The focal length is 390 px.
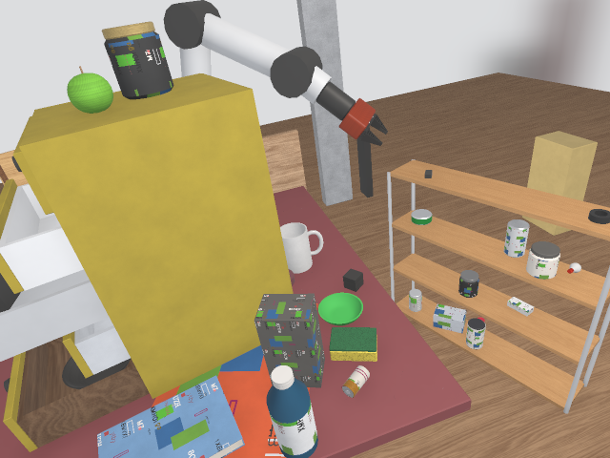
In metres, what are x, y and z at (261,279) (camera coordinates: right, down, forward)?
(-0.081, 0.094, 0.737)

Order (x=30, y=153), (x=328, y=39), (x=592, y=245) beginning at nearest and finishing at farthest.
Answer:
1. (x=30, y=153)
2. (x=592, y=245)
3. (x=328, y=39)

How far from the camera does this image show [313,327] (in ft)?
2.112

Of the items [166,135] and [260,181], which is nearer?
[166,135]

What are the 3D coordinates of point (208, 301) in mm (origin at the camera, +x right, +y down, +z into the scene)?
(-172, 128, 699)

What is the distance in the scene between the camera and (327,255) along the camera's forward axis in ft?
3.423

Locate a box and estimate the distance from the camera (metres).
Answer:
[292,336], 0.638 metres

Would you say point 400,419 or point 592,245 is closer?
point 400,419

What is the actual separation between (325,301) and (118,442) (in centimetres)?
45.1

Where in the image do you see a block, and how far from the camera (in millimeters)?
(353, 280), 888 millimeters

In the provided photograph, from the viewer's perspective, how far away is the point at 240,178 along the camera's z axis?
2.086 feet

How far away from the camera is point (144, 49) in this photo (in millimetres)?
614

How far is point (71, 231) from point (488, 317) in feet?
4.660

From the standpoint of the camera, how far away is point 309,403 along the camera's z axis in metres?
0.561

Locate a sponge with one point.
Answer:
(354, 343)

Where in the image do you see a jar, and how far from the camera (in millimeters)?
[138, 60], 616 millimeters

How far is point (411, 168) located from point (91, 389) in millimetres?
1308

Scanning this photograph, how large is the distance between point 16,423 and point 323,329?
0.542m

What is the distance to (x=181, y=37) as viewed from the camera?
871mm

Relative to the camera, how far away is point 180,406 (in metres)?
0.681

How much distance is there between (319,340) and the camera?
27.58 inches
